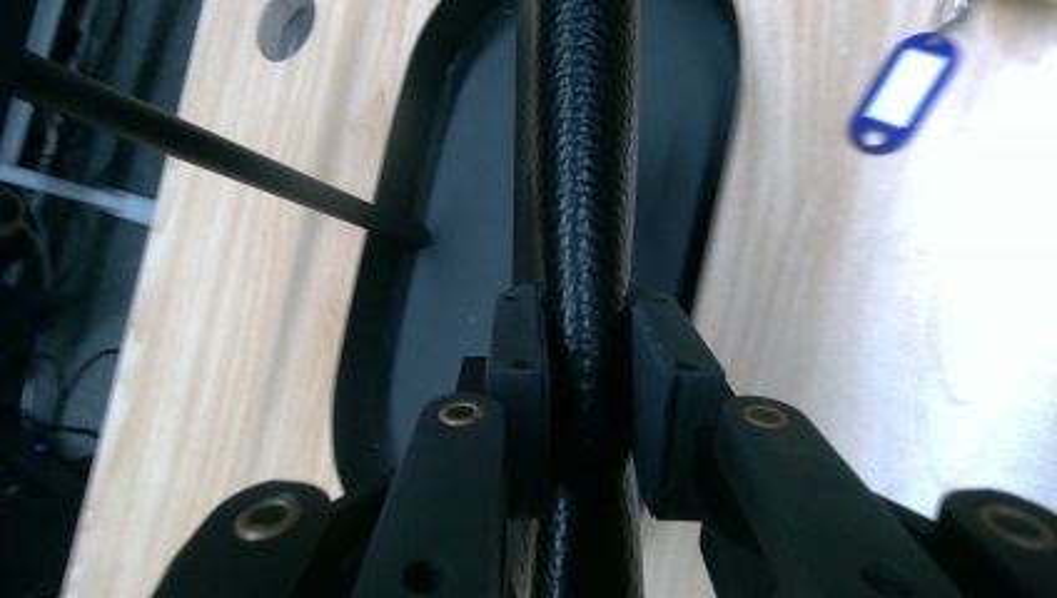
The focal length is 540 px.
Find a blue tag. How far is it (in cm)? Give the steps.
Position in the image: (916, 73)
Edge pixels: (865, 151), (939, 36)
Size in the image = √((939 - 865)² + (151 - 36)²) = 137 px
Physical size ≈ 4.8 cm
Depth = focal length × physical size / size in the image = 540 × 4.8 / 137 = 18.9 cm
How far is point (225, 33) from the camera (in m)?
0.37
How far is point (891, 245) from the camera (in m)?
0.20
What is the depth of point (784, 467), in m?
0.06
